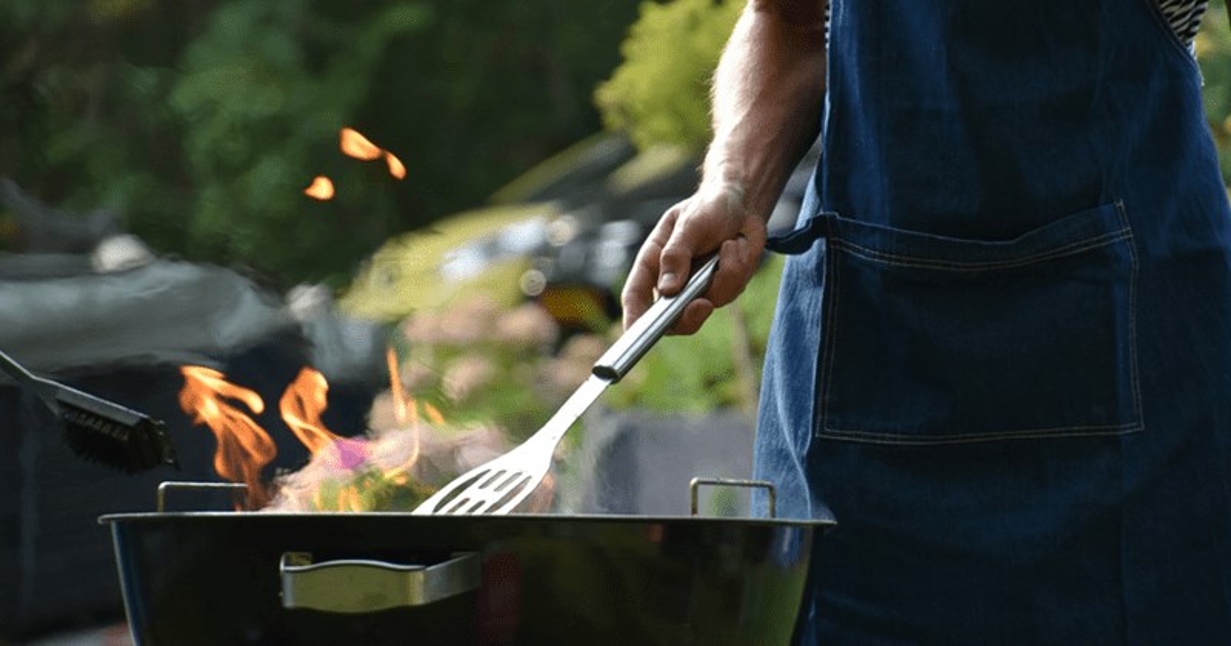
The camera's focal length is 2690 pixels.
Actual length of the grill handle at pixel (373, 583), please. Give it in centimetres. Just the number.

14

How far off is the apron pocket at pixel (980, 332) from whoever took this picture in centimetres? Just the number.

229

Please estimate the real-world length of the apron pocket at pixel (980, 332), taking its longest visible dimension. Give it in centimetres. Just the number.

26

